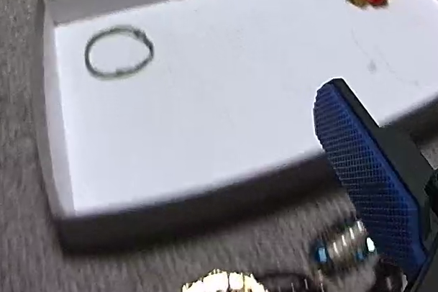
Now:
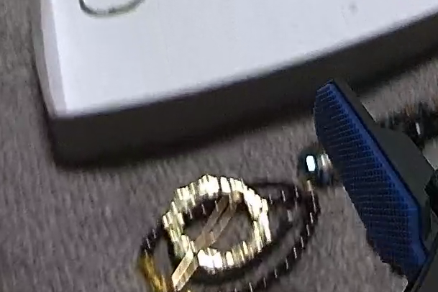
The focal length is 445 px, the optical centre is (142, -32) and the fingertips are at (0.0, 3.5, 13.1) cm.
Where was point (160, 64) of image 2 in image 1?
[169, 137]
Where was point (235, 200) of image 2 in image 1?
out of view
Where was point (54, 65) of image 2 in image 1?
[58, 143]
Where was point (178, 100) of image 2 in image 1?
[187, 198]
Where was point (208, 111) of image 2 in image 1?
[218, 204]
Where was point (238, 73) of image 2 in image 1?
[251, 169]
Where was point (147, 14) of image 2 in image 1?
[156, 76]
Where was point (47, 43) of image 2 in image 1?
[50, 118]
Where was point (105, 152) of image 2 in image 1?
[112, 239]
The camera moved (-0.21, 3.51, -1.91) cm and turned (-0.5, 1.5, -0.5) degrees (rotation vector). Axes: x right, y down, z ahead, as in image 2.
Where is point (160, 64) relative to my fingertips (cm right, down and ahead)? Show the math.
Same point in image 1: (169, 137)
Lens distortion: too large to triangulate
Depth by eye ≈ 24.6 cm
Right of the camera = (x - centre x) × depth / focal length = (160 - 142) × 24.6 / 445 = 1.0 cm
Down from the camera = (y - centre y) × depth / focal length = (64 - (-32)) × 24.6 / 445 = 5.3 cm
From the fingertips = (right, down, depth) - fingertips = (1.0, 5.3, 24.6) - (0.0, 3.5, 13.1) = (1.0, 1.8, 11.5) cm
Between the fingers? no
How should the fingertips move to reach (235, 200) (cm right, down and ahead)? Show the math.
Same point in image 1: out of view, so can't triangulate
Depth by eye ≈ 15.9 cm
Right of the camera ≈ 3.7 cm
Down from the camera ≈ 9.3 cm
From the fingertips = (right, down, depth) - fingertips = (3.7, 9.3, 15.9) - (0.0, 3.5, 13.1) = (3.7, 5.8, 2.8) cm
Between the fingers? no
